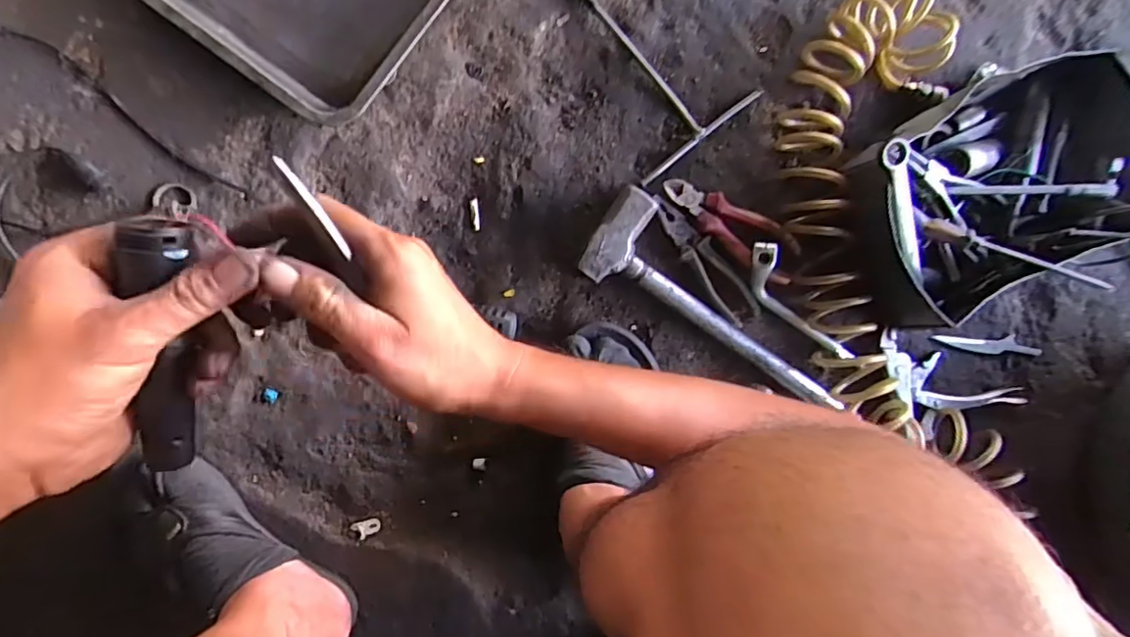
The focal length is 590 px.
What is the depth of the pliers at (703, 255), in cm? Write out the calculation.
Edges: (656, 196), (753, 317)
Actual size parallel to the image plane ≈ 17.7 cm
Size in the image = √((753 - 656)² + (317 - 196)²) = 155 px
Depth = focal length × actual size / size in the image = 590 × 17.7 / 155 = 67.4 cm
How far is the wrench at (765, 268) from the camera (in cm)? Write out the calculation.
Edges: (758, 241), (839, 358)
Actual size parallel to the image plane ≈ 16.0 cm
Size in the image = √((839 - 758)² + (358 - 241)²) = 142 px
Depth = focal length × actual size / size in the image = 590 × 16.0 / 142 = 66.5 cm
